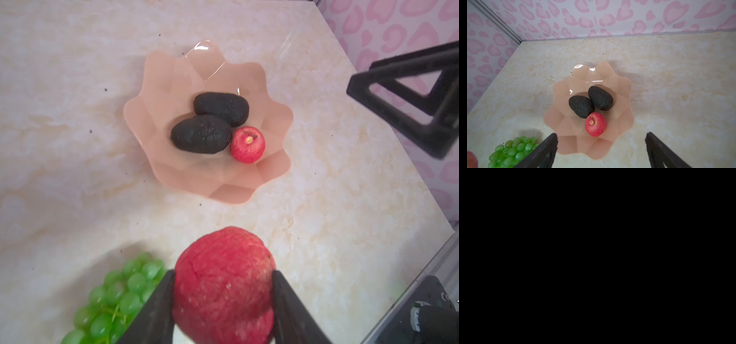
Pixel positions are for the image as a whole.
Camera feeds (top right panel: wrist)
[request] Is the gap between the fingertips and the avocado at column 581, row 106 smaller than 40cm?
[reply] yes
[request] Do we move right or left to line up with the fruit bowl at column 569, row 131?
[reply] left
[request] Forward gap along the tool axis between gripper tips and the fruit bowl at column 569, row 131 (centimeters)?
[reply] 12.1
